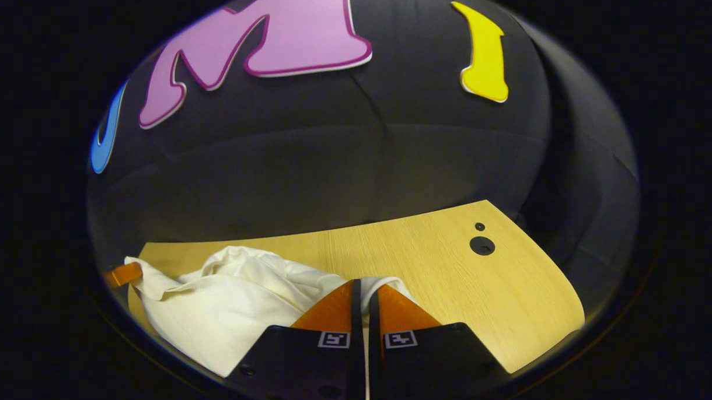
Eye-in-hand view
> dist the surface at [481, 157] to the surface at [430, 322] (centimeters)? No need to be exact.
41
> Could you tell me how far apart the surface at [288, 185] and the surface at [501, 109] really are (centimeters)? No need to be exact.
47
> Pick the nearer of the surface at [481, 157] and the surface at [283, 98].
surface at [283, 98]
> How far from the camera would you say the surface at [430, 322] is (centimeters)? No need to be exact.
7
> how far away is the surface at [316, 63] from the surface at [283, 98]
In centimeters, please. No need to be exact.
7
